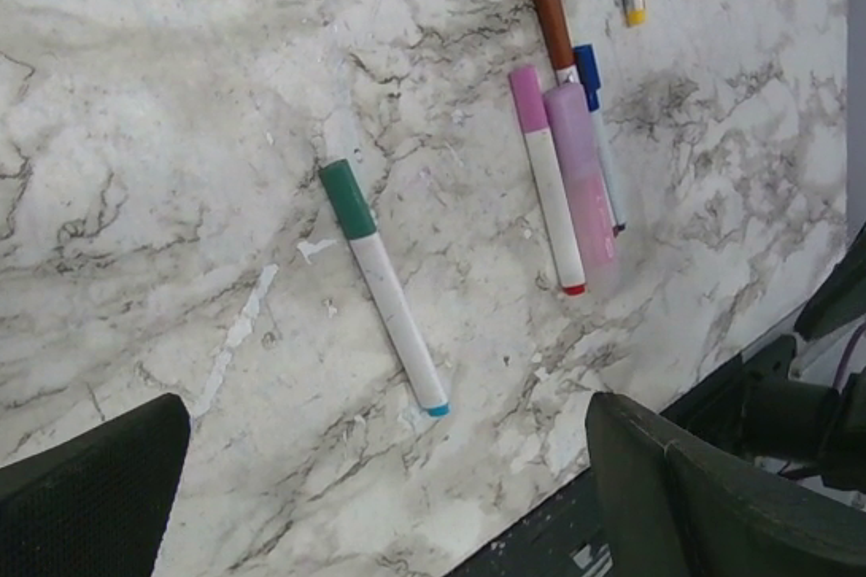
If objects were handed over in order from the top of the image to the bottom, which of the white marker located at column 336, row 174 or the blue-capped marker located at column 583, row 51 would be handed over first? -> the blue-capped marker
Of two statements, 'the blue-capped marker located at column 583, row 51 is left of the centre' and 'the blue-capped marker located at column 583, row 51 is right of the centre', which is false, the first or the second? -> the first
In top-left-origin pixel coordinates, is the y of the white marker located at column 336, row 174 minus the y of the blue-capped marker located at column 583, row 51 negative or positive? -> positive
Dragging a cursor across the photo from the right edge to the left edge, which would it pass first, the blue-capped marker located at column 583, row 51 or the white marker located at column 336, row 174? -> the blue-capped marker
